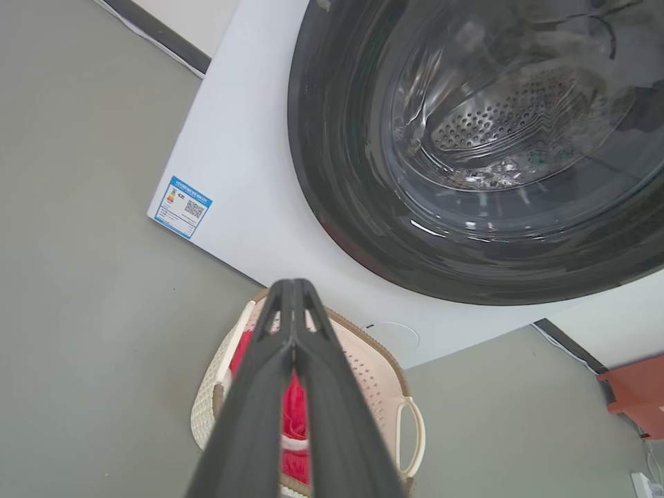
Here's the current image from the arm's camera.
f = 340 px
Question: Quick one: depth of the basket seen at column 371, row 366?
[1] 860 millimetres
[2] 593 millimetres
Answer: 2

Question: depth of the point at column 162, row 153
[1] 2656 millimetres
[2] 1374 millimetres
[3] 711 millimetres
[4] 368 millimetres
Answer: 3

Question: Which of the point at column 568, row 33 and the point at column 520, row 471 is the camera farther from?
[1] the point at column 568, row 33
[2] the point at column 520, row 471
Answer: 2

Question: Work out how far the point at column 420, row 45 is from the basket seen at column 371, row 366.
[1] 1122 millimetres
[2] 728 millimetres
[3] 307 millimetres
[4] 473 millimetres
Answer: 4

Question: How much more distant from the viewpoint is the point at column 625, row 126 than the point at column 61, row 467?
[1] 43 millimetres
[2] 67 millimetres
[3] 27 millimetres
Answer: 2

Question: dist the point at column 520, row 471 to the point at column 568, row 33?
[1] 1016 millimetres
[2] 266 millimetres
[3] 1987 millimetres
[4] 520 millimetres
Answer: 1

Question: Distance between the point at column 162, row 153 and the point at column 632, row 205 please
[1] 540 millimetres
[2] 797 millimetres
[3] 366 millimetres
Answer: 2

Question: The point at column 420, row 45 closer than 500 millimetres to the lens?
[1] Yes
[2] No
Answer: 1

